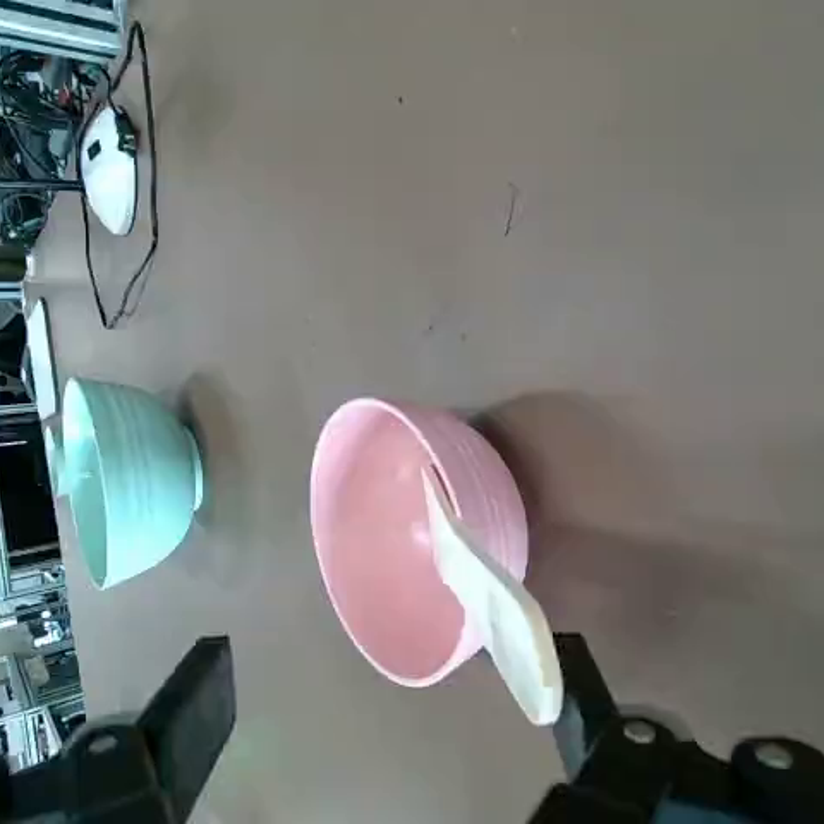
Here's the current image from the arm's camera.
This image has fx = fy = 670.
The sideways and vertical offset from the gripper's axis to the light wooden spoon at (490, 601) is 0.023 m right and 0.008 m up.
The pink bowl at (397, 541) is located 0.172 m from the end effector's fingertips.
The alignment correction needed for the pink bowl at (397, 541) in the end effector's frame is 0.009 m left and 0.027 m down.
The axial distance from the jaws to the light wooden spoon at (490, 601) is 0.009 m.
